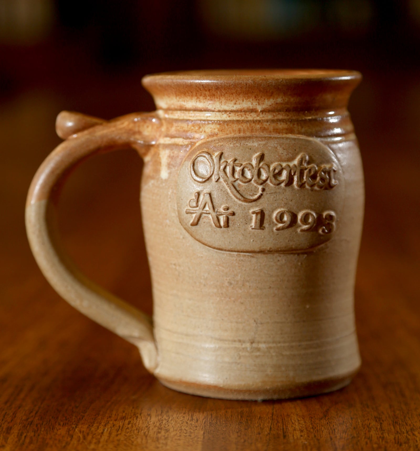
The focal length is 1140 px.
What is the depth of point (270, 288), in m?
0.493
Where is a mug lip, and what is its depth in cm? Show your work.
Position in the image: (253, 76)
Edges: (143, 77), (360, 74)
Size in pixels = √((360 - 143)² + (77 - 74)²) = 217 px
Real size ≈ 9.3 cm
Depth = focal length · real size / size in pixels = 1140 · 9.3 / 217 = 48.9 cm
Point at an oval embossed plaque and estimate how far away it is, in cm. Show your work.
Position in the image: (260, 193)
Edges: (176, 193), (343, 194)
Size in pixels = √((343 - 176)² + (194 - 193)²) = 167 px
Real size ≈ 7.1 cm
Depth = focal length · real size / size in pixels = 1140 · 7.1 / 167 = 48.5 cm
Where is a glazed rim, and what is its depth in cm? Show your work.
Position in the image: (253, 89)
Edges: (148, 90), (357, 83)
Size in pixels = √((357 - 148)² + (90 - 83)²) = 209 px
Real size ≈ 8.9 cm
Depth = focal length · real size / size in pixels = 1140 · 8.9 / 209 = 48.5 cm
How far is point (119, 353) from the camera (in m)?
0.566
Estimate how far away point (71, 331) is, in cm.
60.5
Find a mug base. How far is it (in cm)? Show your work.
Position in the image: (262, 392)
Edges: (162, 384), (349, 383)
Size in pixels = √((349 - 162)² + (384 - 383)²) = 187 px
Real size ≈ 8.3 cm
Depth = focal length · real size / size in pixels = 1140 · 8.3 / 187 = 50.6 cm
